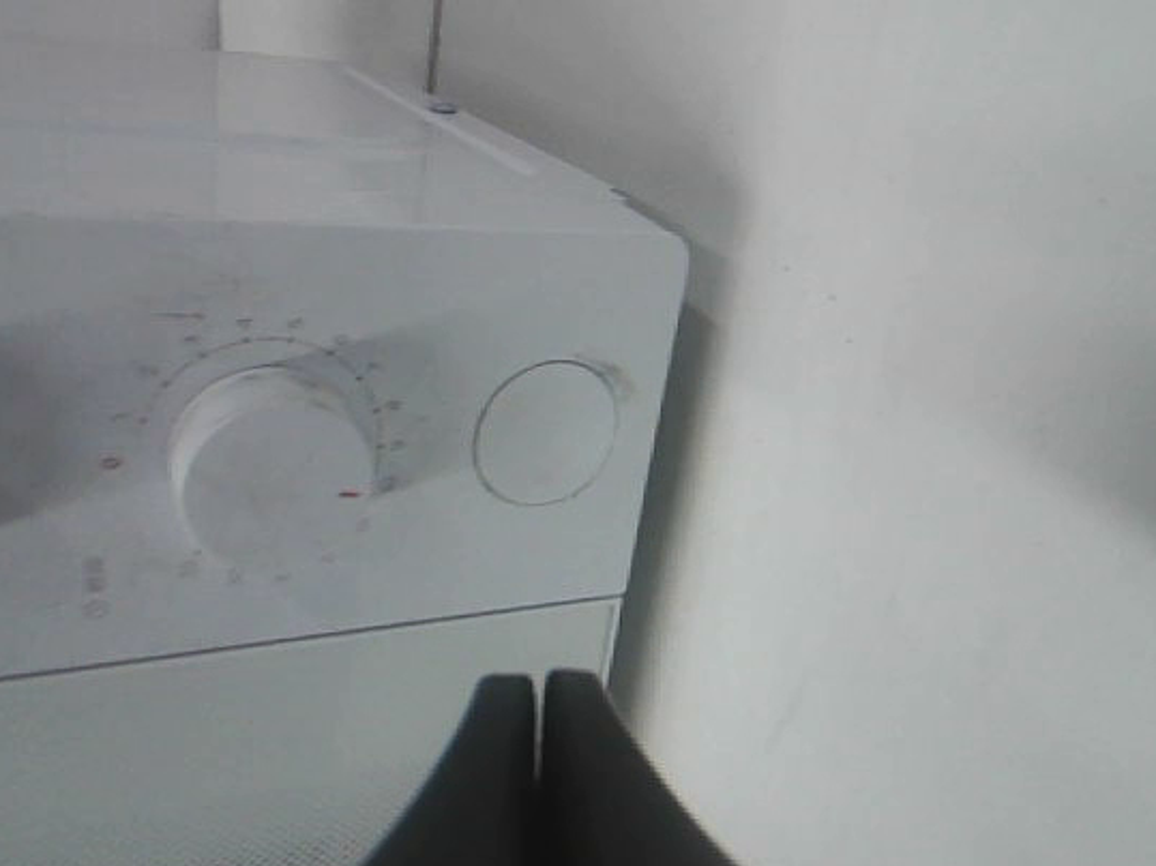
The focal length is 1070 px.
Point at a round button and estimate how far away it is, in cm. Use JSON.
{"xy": [550, 423], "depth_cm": 24.1}
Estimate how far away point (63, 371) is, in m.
0.20
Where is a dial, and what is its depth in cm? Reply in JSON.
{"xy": [273, 459], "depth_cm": 20.1}
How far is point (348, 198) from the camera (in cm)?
22.6
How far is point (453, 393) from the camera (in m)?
0.23
